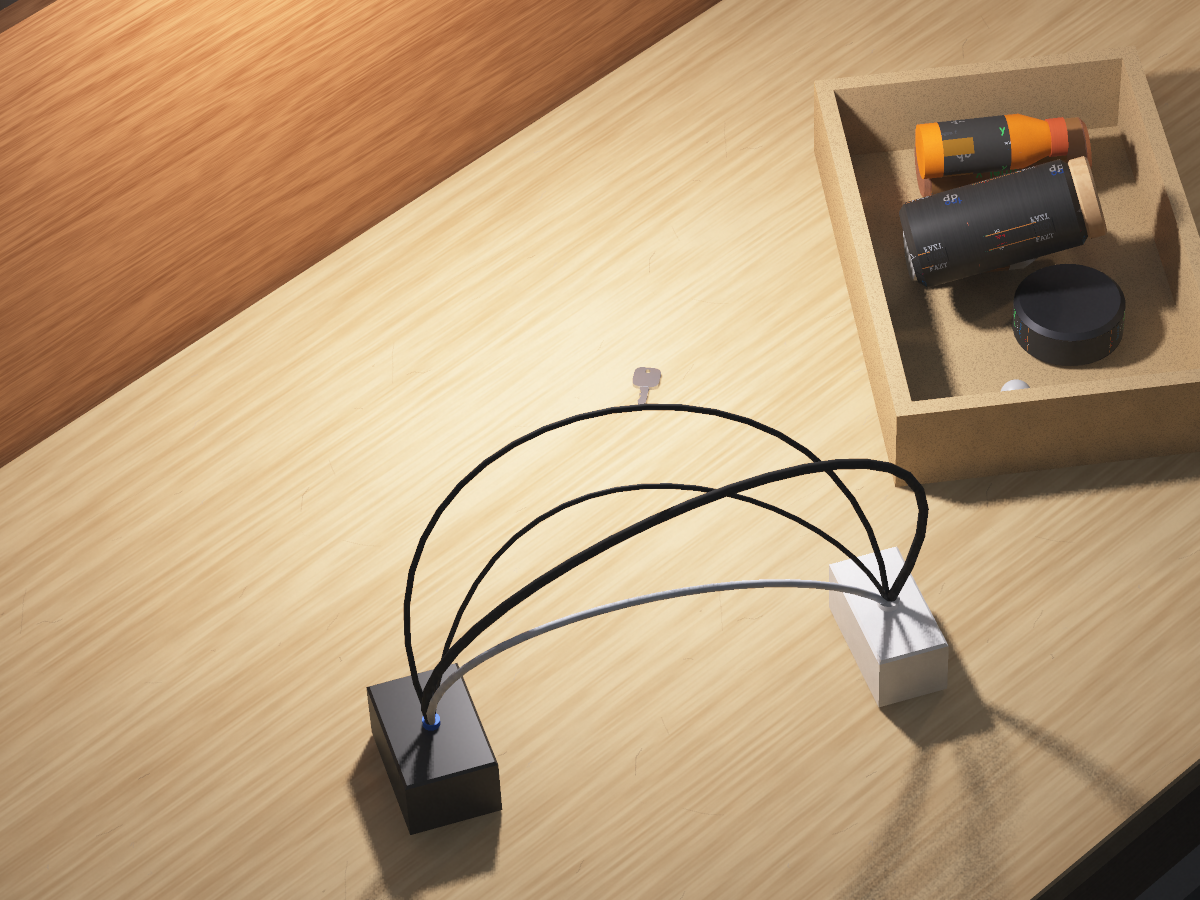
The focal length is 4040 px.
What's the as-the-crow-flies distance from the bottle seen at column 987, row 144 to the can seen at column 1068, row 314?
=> 0.16 m
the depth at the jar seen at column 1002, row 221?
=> 3.04 m
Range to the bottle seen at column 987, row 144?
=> 3.14 m
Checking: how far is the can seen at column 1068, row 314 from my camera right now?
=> 3.07 m
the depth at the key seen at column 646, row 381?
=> 3.09 m
